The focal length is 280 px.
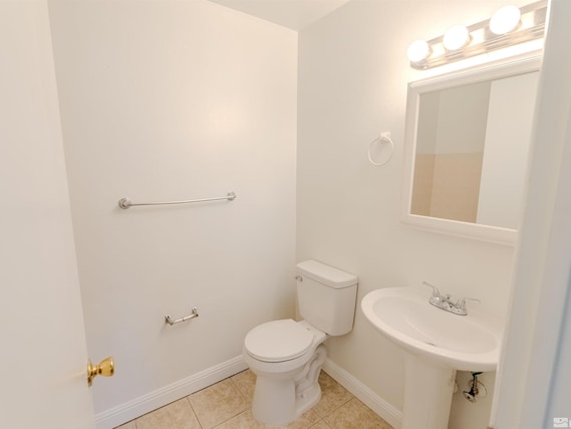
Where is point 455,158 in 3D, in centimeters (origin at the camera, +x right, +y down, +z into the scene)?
(75, -25, 129)

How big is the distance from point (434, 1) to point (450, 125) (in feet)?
1.81

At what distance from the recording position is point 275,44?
6.19 ft

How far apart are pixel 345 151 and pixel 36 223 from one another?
1.60 meters

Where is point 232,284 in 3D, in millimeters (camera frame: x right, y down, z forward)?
(-370, 485, 1920)

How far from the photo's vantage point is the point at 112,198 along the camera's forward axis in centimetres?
143

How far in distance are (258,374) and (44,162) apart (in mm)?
1472

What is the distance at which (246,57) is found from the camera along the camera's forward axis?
1.78 meters

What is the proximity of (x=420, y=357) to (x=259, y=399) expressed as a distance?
3.36 ft

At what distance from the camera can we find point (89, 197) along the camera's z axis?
136 centimetres

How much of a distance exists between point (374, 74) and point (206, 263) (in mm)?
1487

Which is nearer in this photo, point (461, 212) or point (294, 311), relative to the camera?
point (461, 212)

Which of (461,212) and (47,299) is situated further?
(461,212)

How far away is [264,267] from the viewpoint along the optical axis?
6.79ft

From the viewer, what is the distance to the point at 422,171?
4.57ft

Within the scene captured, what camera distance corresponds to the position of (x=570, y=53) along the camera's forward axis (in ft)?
0.98

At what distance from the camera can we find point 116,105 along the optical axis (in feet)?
4.56

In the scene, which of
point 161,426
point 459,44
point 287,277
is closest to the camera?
point 459,44

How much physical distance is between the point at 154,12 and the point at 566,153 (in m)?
1.79

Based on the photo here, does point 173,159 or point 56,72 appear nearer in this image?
point 56,72

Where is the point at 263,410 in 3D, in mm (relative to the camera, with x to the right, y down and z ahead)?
(-130, 1128, 1611)

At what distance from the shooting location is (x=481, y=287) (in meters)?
1.24

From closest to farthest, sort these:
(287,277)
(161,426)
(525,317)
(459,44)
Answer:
(525,317) → (459,44) → (161,426) → (287,277)
